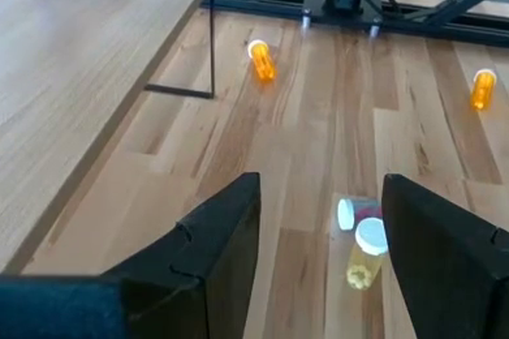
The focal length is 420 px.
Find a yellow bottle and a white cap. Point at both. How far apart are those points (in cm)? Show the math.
Yellow bottle: at (257, 47), depth ~ 55.7 cm
White cap: at (370, 235), depth ~ 30.2 cm
Offset across the image ~ 20.5 cm
Depth offset = 55.7 - 30.2 = 25.5 cm
Straight-line distance = sqrt(offset across the image**2 + depth offset**2) = sqrt(20.5**2 + 25.5**2) = 32.7 cm
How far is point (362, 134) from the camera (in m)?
0.479
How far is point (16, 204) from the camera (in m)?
0.196
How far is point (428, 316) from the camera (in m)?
0.081
